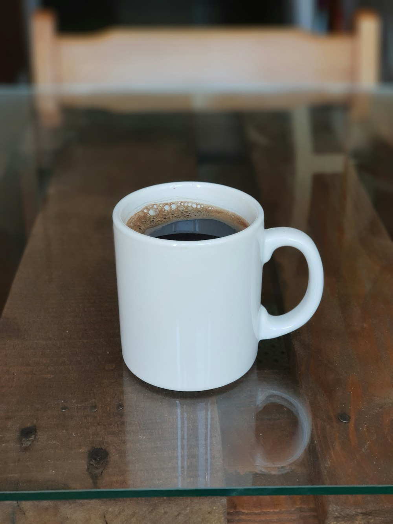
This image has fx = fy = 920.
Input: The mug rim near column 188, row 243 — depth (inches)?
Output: 18.8 in.
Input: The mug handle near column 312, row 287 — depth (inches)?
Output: 20.6 in.
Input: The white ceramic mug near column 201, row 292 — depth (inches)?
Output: 19.2 in.
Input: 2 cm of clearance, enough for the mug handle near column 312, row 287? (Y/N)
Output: N.
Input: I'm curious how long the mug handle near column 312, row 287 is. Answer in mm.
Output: 60 mm.
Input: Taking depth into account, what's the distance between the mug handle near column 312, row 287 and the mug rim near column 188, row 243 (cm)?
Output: 8.7 cm.
